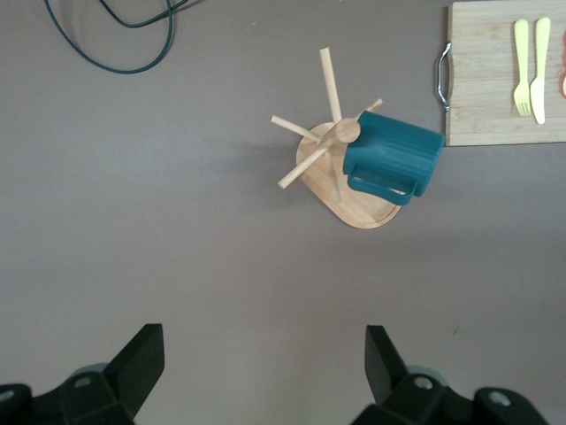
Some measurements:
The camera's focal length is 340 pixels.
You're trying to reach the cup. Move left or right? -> Right!
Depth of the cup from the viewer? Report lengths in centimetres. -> It's 37.7cm away.
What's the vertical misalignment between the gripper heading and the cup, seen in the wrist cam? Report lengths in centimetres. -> You need 10.1cm up.
